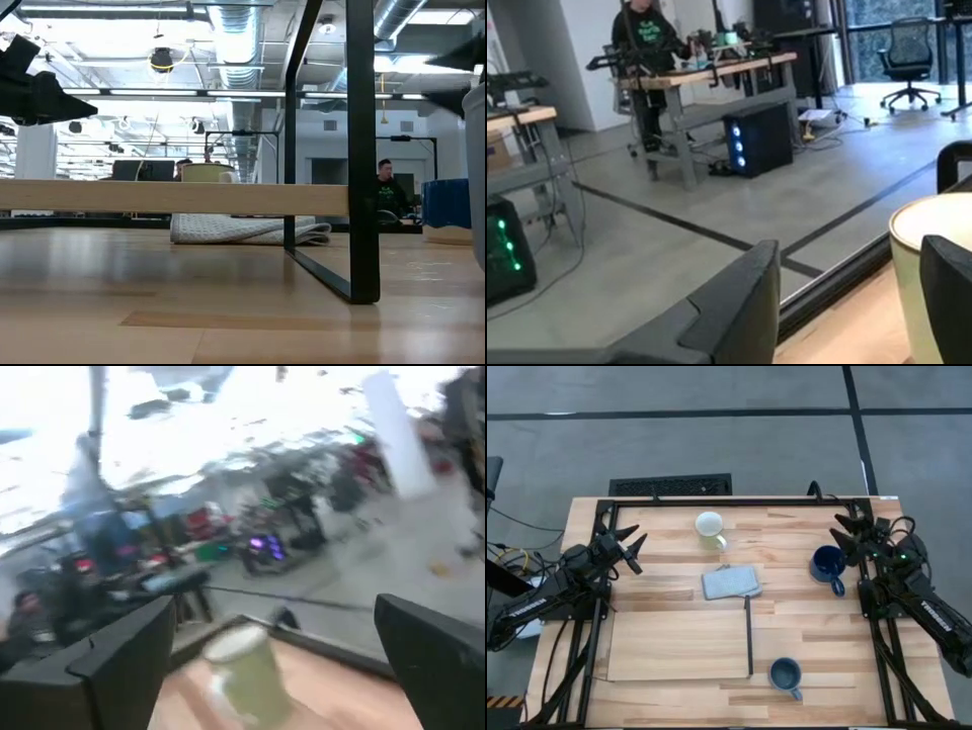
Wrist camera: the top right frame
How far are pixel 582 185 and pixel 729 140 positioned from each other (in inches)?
53.51

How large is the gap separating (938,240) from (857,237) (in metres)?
2.27

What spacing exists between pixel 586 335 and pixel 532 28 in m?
4.42

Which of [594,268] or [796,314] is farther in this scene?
[594,268]

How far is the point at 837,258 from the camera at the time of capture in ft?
6.99

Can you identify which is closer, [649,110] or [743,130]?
[743,130]

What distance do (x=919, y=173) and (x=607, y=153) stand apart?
3.21 meters

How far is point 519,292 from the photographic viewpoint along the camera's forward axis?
2.43 m

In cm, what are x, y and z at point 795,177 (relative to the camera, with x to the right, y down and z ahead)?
(47.6, -3.5, 332.0)

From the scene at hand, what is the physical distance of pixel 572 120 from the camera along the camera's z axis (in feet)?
18.27

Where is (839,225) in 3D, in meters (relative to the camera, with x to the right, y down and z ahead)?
(0.591, 0.236, 2.441)

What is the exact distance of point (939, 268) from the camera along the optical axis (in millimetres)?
87

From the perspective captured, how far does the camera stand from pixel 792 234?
8.084 ft

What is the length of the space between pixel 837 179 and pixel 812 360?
9.251ft

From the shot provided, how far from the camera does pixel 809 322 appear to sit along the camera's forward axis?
1.316 ft

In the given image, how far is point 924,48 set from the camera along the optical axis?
4460 millimetres

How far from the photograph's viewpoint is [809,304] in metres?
0.41

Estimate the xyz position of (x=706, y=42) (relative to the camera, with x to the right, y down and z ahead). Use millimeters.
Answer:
(-160, -1004, 3428)

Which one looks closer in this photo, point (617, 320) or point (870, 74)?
point (617, 320)

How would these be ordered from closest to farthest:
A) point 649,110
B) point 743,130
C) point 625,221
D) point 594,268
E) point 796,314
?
point 796,314
point 594,268
point 625,221
point 743,130
point 649,110

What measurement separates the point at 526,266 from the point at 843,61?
429.5cm

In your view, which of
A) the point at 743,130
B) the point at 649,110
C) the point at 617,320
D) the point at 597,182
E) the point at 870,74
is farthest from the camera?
the point at 870,74

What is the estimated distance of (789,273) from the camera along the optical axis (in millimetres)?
2082
